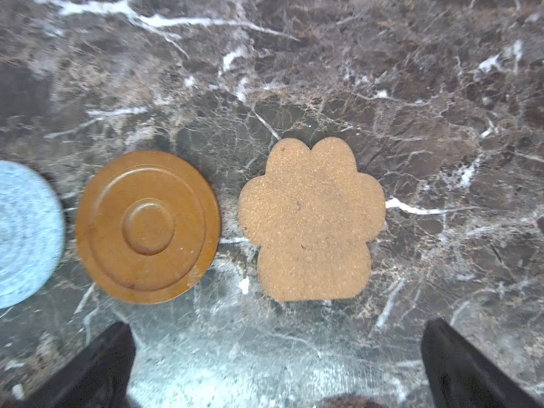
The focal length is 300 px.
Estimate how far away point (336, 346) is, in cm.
24.2
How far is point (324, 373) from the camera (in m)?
0.24
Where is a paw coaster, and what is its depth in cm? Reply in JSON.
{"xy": [311, 217], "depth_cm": 23.9}
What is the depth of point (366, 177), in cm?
24.2
